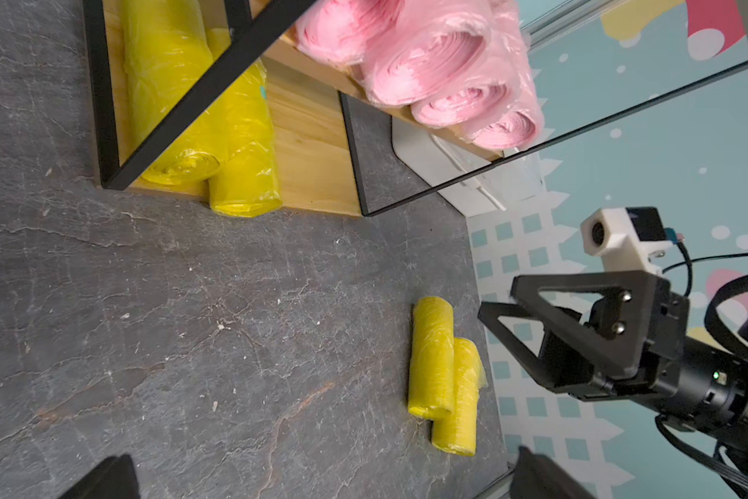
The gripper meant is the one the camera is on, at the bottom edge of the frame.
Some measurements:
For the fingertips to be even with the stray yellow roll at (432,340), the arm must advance 310 mm.
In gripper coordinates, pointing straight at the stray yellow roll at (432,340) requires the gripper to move down.
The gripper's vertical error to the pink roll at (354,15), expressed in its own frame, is 101 mm up.
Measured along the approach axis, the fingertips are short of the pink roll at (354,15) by 134 mm.
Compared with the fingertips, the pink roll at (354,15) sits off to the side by 16 mm right.
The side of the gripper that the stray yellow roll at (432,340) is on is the right.
